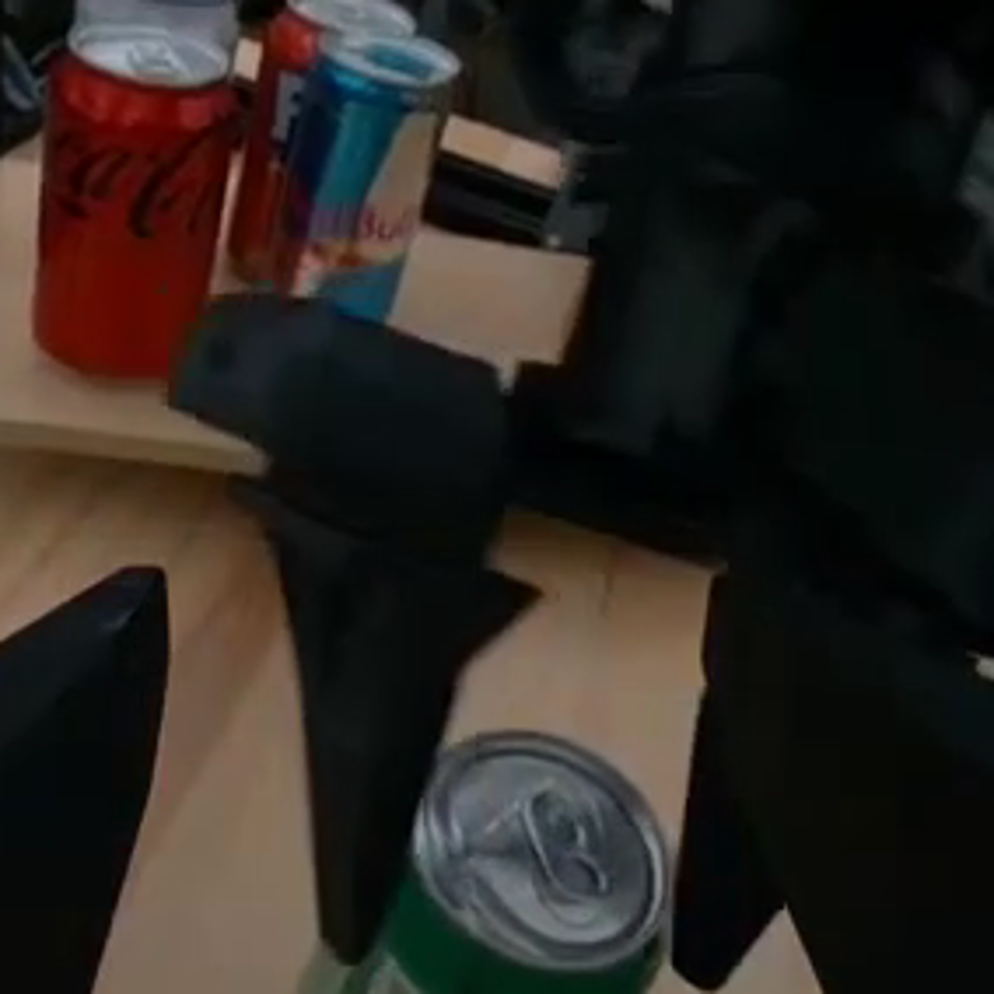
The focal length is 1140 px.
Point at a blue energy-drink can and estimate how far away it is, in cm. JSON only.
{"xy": [379, 85], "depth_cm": 38.7}
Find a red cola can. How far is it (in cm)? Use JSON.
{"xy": [138, 145], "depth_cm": 36.9}
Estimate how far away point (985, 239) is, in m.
0.195
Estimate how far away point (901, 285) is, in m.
0.166
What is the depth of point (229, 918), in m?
0.328
